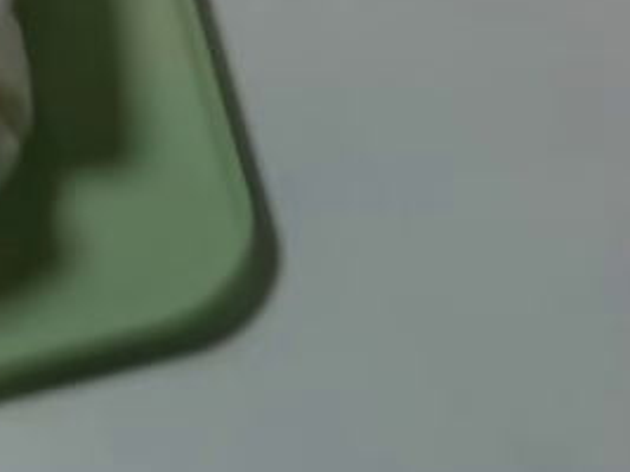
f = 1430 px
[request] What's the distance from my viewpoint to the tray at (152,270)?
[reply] approximately 15.5 inches
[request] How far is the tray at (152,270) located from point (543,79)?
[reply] approximately 5.0 inches
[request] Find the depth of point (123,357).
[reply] approximately 15.0 inches
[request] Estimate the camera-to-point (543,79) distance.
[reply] approximately 16.5 inches
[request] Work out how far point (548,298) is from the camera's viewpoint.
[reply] approximately 15.1 inches
